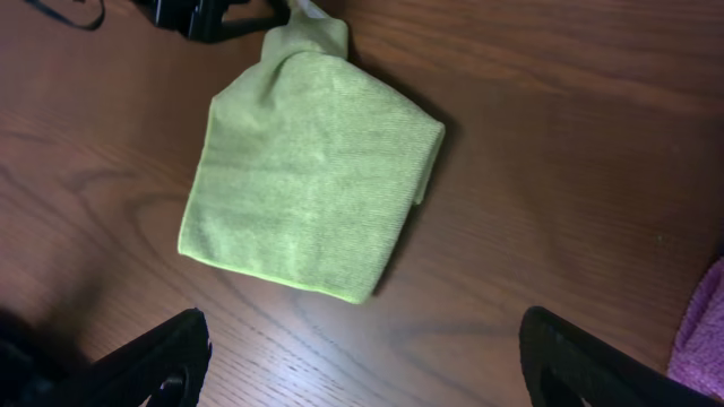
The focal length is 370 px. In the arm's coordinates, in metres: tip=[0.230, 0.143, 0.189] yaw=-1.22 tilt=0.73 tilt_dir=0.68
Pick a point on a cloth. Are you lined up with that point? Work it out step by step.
Cloth: pixel (320, 147)
Spot straight below the gripper: (433, 310)
Gap right in the picture ≈ -0.088 m
Gap up in the picture ≈ 0.134 m
Picture right, in the arm's axes = (cos(yaw), sin(yaw)) = (cos(-1.22), sin(-1.22)) = (0.344, -0.939)
Picture up, in the arm's axes = (-sin(yaw), cos(yaw)) = (0.939, 0.344)
Move = gap right × picture right + gap up × picture up = -0.088 × (0.344, -0.939) + 0.134 × (0.939, 0.344) = (0.096, 0.129) m
New position = tip + move = (0.230, 0.143) + (0.096, 0.129) = (0.326, 0.272) m
Distance to move = √(0.096² + 0.129²) = 0.161 m
Lined up (within 0.02 m)? 0.161 ≥ 0.02, so no
